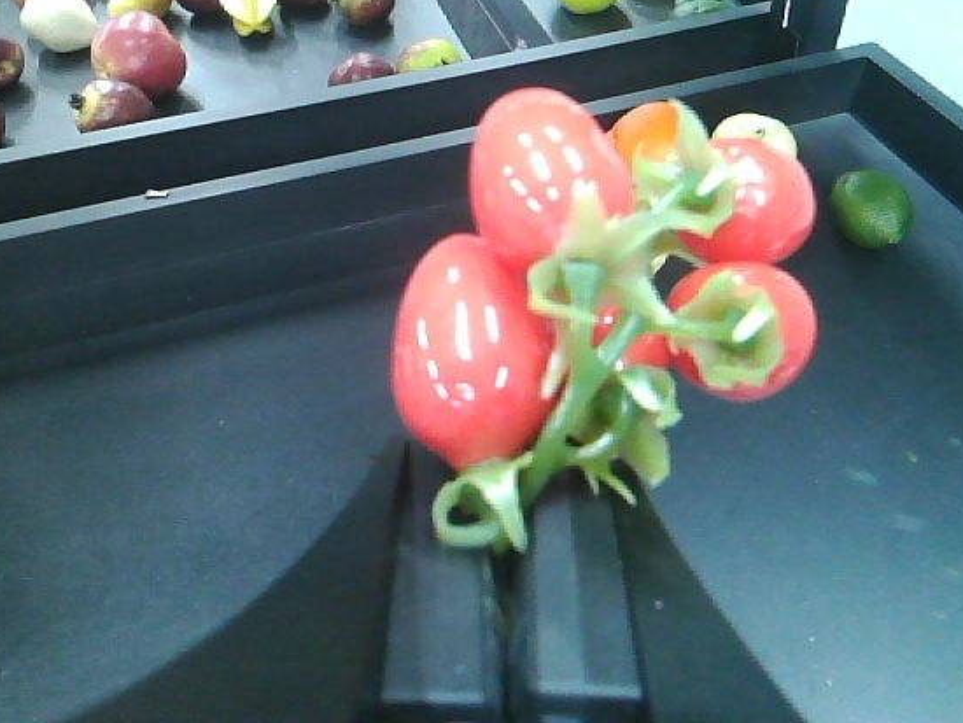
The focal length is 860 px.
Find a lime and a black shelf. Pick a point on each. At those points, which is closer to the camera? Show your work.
Lime: pixel (872, 205), depth ≈ 78.0 cm
Black shelf: pixel (944, 463), depth ≈ 64.5 cm
Comparison: 64.5 < 78.0
Closer: black shelf
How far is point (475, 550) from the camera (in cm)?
9.3
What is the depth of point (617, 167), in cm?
10.5
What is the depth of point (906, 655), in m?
0.545
